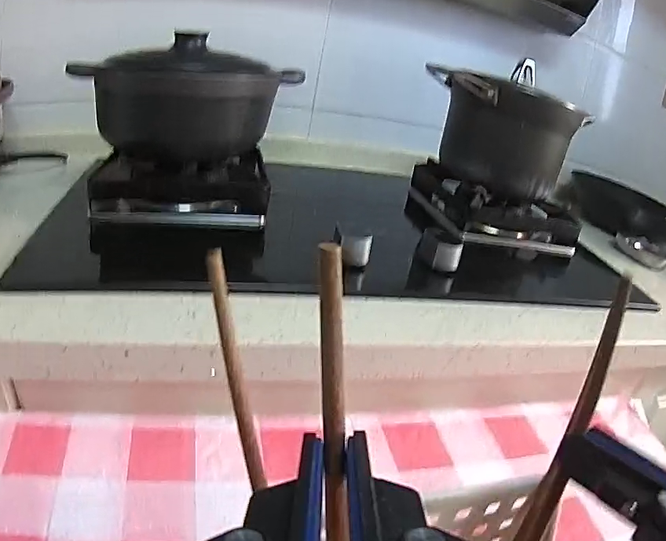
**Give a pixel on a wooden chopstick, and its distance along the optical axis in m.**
(333, 378), 0.120 m

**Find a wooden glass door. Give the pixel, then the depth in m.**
Not in view.

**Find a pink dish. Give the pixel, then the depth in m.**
Not in frame.

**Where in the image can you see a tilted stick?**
(592, 394)

